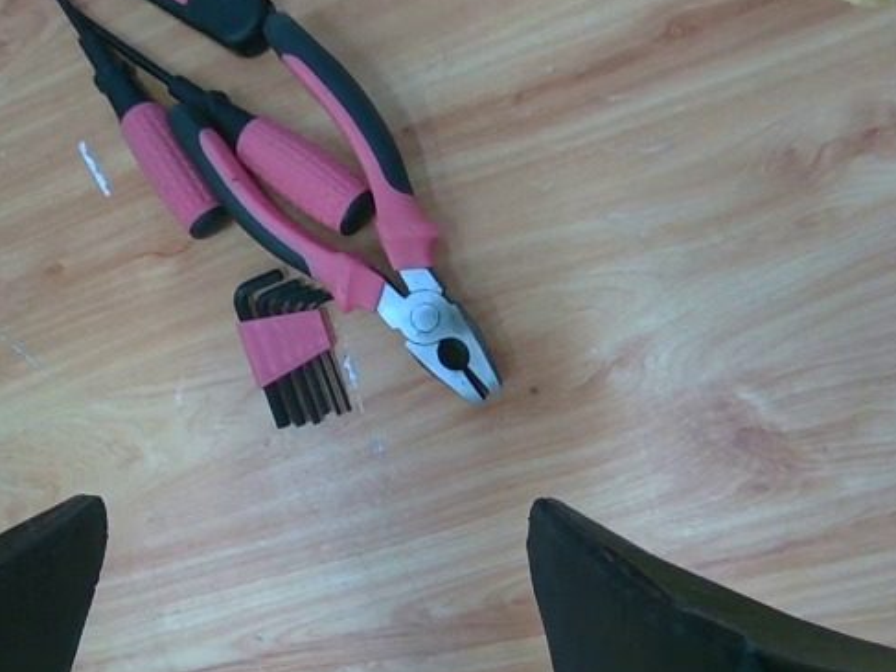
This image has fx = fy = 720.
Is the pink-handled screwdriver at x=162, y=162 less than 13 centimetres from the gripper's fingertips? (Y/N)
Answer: N
